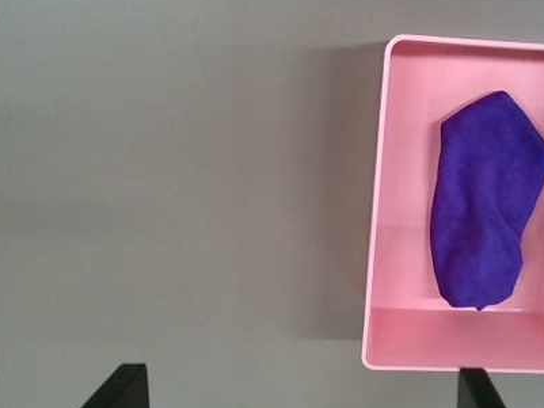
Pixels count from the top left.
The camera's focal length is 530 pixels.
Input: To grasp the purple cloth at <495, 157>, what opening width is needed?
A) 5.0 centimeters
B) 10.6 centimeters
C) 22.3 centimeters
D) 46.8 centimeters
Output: B
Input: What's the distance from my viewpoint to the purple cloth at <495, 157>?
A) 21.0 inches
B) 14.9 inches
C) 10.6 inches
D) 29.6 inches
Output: A
